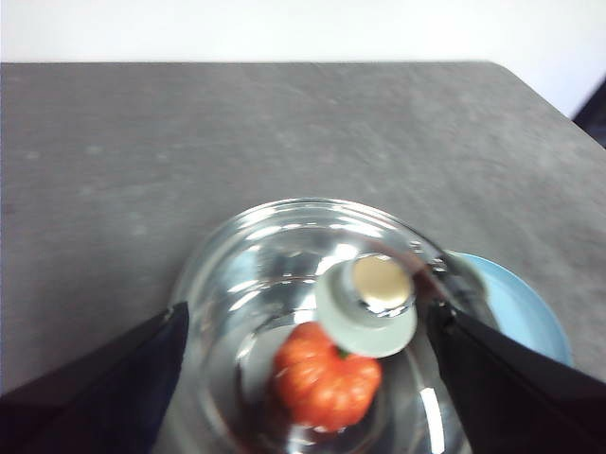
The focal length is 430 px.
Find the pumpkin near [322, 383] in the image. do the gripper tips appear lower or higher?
Higher.
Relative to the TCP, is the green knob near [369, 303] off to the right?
Yes.
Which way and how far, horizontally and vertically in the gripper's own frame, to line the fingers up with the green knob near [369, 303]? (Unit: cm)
Right by 3.5 cm; down by 5.7 cm.
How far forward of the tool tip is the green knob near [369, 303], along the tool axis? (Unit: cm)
10.4 cm.
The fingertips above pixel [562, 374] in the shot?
Yes.
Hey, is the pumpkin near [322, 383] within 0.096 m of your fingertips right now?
No.
